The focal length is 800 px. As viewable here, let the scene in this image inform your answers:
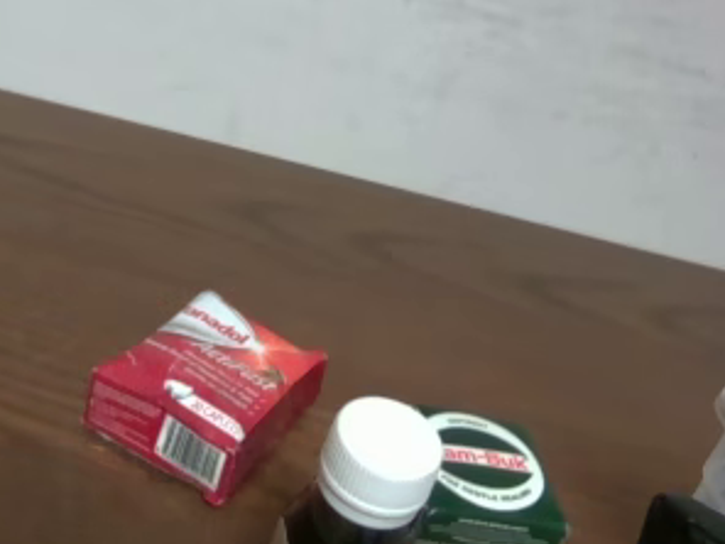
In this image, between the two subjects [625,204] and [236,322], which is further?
[625,204]

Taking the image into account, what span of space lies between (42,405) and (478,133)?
1.279 ft

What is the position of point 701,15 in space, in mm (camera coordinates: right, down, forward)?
(223, -172, 566)

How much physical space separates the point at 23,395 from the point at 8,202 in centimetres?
17.4

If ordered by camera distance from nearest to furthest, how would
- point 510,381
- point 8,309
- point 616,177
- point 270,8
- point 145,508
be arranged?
point 145,508 < point 8,309 < point 510,381 < point 270,8 < point 616,177

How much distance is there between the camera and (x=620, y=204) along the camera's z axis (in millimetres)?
638

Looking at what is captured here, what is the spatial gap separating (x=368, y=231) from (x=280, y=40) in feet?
0.505

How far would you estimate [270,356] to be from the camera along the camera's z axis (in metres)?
0.348

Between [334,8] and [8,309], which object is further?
[334,8]

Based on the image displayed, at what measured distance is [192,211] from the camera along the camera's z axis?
51.2 cm

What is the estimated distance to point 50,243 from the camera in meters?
0.436

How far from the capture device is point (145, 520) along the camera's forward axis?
300 millimetres

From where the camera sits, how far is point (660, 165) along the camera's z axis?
24.45 inches

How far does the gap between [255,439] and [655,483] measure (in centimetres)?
21.2

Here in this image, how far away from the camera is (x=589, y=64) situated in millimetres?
583

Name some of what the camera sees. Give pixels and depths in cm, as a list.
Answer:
- red packet (204,388): 31.6 cm
- white cap (383,459): 20.4 cm
- green packet (486,488): 33.5 cm

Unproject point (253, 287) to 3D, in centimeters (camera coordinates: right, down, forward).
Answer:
(-6.4, 0.9, 45.7)

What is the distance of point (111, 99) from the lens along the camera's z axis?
1.950ft
